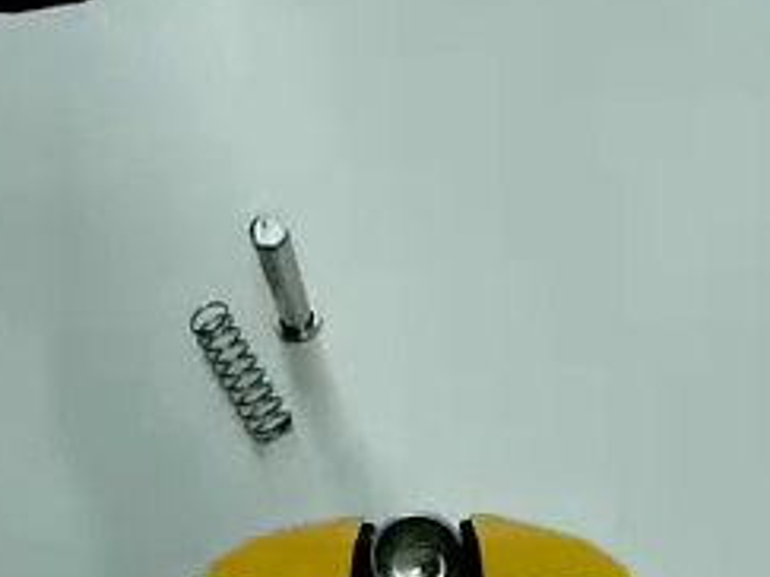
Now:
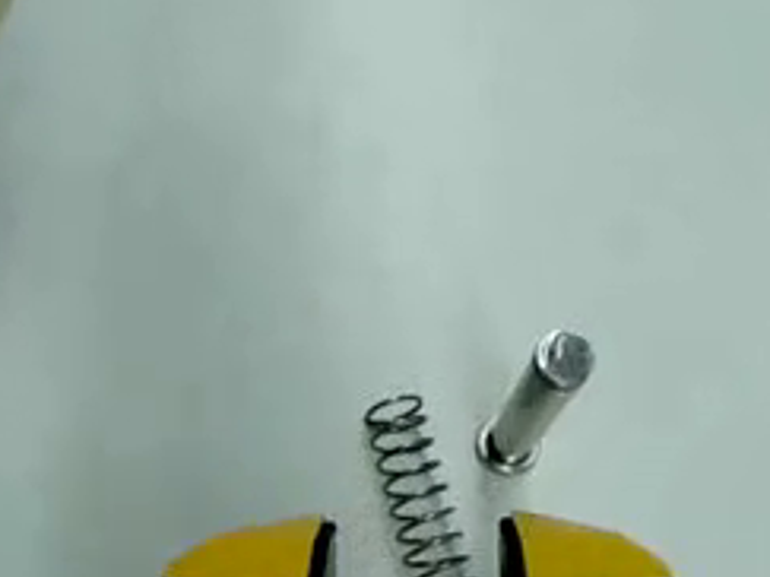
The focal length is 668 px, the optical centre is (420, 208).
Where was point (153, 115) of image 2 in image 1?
[13, 181]
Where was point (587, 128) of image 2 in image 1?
[327, 87]
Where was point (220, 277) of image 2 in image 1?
[84, 274]
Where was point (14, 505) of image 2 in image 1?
out of view
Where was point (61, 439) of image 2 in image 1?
[7, 417]
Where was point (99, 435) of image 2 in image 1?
[31, 405]
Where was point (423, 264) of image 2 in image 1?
[219, 220]
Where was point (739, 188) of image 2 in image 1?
[459, 92]
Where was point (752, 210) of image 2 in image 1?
[472, 106]
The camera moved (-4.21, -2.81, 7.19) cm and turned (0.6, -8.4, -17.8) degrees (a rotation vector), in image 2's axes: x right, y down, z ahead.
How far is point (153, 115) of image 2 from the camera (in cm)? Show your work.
Match in image 1: (13, 181)
Lens distortion: too large to triangulate
Depth by eye ≈ 23.0 cm
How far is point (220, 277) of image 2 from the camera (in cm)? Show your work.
Match in image 1: (84, 274)
Lens distortion: too large to triangulate
Depth by eye ≈ 19.1 cm
